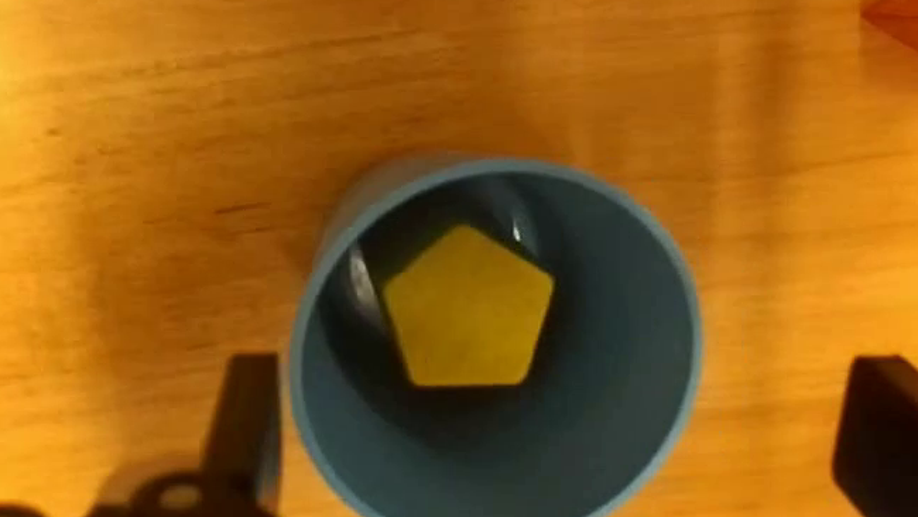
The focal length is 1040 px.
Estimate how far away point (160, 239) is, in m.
0.264
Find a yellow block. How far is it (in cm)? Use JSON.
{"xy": [465, 297], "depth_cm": 23.8}
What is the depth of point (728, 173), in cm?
27.2
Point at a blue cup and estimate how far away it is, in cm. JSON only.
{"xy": [483, 471], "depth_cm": 21.5}
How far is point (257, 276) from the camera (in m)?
0.269
